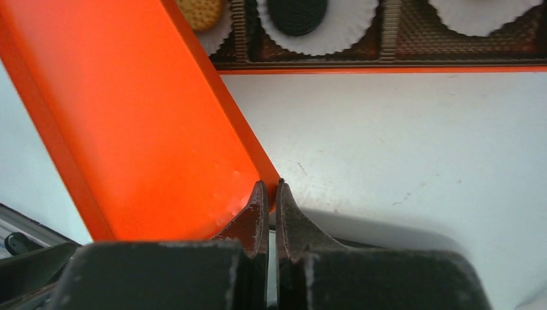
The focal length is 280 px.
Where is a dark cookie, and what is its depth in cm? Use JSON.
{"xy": [297, 15], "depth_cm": 22.0}
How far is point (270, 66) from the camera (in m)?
0.244
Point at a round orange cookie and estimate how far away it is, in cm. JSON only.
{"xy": [202, 15], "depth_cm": 23.3}
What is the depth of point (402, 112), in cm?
23.5
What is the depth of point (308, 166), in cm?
27.7
